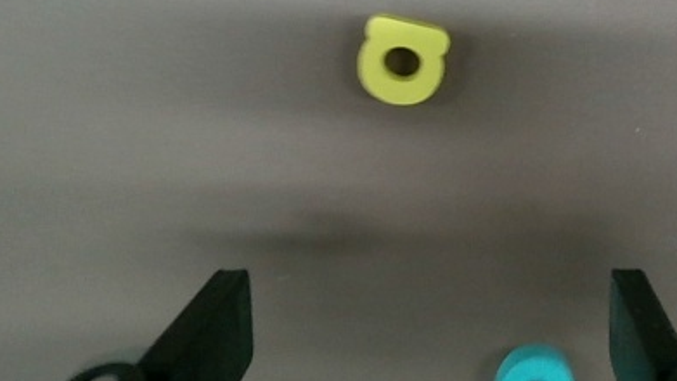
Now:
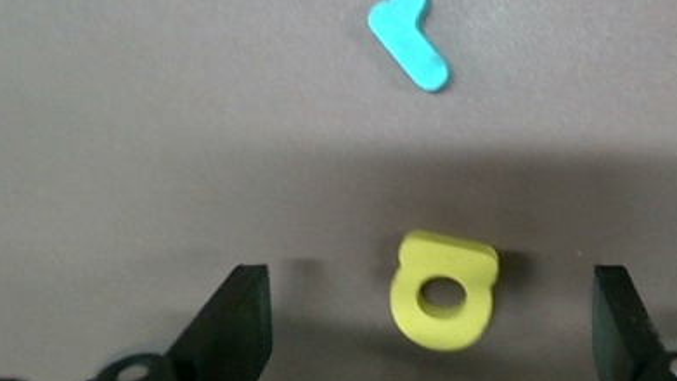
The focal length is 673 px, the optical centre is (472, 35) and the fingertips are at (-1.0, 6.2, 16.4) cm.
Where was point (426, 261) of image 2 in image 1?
[389, 36]
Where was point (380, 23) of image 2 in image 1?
out of view
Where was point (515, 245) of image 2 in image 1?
[463, 26]
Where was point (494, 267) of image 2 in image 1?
[446, 41]
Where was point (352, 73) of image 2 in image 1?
out of view
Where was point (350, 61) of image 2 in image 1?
out of view
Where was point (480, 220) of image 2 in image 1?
[435, 7]
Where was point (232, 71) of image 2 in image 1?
out of view
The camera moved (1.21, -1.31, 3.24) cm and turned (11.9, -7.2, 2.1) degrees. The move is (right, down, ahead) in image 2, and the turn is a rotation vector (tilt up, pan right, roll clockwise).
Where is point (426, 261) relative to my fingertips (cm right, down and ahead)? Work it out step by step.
Match in image 1: (389, 36)
Lens distortion: small
Corrected for the turn = (389, 36) rotated by (-11.9, 7.2, -2.1) degrees = (476, 179)
Parallax in y = 179 - 261 = -82 px
Pixels from centre = 179 - 35 = 144 px
Depth = (focal length * move down - pixels from centre * move ahead) / parallax = (673 * (-1.31) - 144 * 3.24) / (-82) = (-881.63 - 466.56) / (-82) = -1348.19 / (-82) = 16.4 cm
Right of the camera = (x - centre x) * depth / focal length = (426 - 472) * 16.4 / 673 = -1.1 cm
Down from the camera = (y - centre y) * depth / focal length = (261 - 35) * 16.4 / 673 = 5.5 cm
From the fingertips = (right, down, depth) - fingertips = (-1.1, 5.5, 16.4) - (-1.0, 6.2, 16.4) = (-0.1, -0.7, 0.0) cm
Between the fingers? yes
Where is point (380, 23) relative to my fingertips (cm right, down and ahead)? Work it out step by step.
Match in image 1: out of view, so can't triangulate
Depth by eye: about 16.4 cm
Right of the camera = (x - centre x) * depth / focal length = (380 - 472) * 16.4 / 673 = -2.2 cm
Down from the camera = (y - centre y) * depth / focal length = (23 - 35) * 16.4 / 673 = -0.3 cm
From the fingertips = (right, down, depth) - fingertips = (-2.2, -0.3, 16.4) - (-1.0, 6.2, 16.4) = (-1.2, -6.5, 0.0) cm
Between the fingers? no
